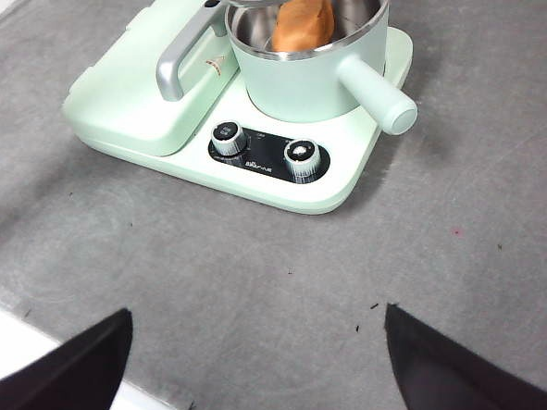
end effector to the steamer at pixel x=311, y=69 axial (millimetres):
296
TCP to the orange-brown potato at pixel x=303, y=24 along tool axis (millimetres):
330
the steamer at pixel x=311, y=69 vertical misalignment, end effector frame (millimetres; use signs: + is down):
-63
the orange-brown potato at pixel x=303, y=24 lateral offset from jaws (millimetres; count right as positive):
42
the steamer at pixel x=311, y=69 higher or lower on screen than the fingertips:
higher
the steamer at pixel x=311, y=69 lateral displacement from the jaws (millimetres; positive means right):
47
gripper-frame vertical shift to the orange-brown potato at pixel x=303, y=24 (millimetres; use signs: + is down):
-102
